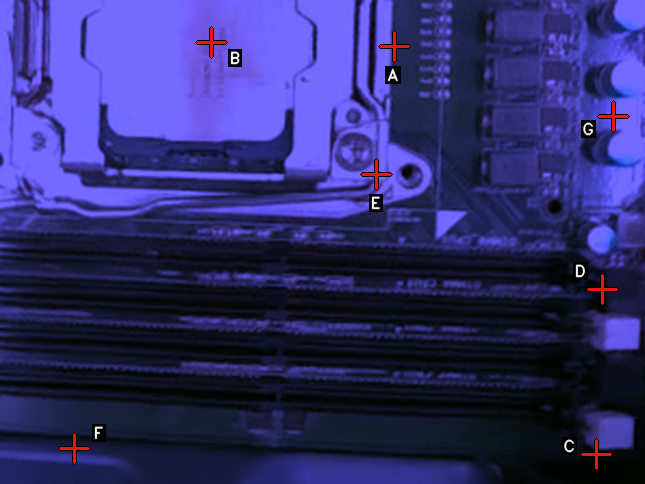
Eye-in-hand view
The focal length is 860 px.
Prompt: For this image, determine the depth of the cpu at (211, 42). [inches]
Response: 7.2 in.

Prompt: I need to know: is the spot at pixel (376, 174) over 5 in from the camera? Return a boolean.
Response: True

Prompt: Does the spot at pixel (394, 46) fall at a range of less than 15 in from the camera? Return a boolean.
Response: True

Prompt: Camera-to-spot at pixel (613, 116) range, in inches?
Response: 7.6 in.

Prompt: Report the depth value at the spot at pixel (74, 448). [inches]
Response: 7.8 in.

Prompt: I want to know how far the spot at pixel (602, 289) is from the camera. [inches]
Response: 7.1 in.

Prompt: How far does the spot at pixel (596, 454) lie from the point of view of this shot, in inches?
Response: 8.1 in.

